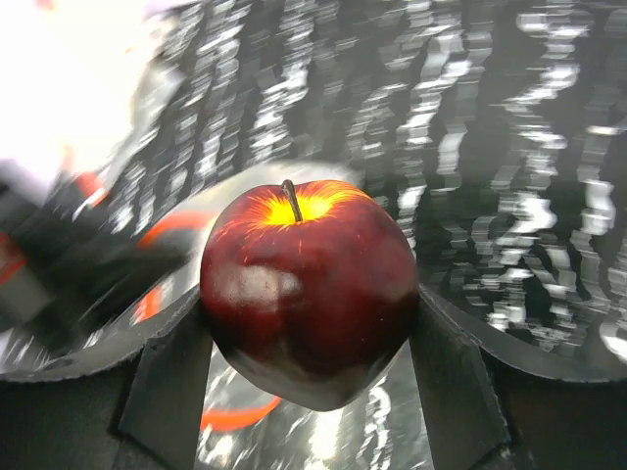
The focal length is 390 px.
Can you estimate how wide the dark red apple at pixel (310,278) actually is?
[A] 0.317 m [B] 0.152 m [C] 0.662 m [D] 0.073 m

[D]

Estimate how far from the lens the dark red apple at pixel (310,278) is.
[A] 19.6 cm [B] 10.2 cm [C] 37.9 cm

[B]

